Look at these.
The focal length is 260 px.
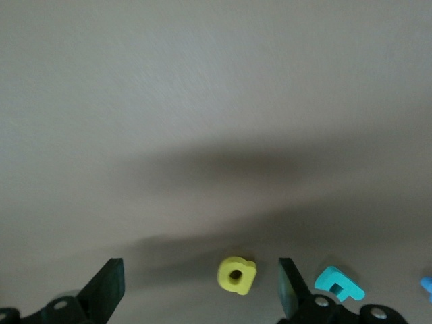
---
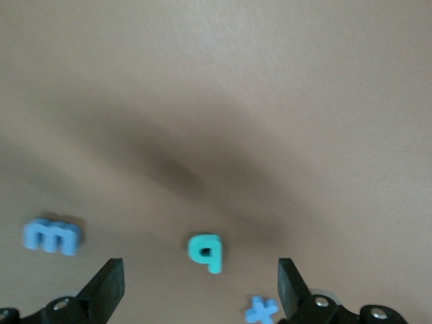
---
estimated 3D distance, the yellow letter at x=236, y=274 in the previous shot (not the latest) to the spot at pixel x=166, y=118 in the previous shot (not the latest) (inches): 5.0
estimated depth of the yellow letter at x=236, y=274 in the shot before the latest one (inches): 7.8
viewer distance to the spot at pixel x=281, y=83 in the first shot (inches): 7.0
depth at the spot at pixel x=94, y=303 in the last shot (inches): 4.5
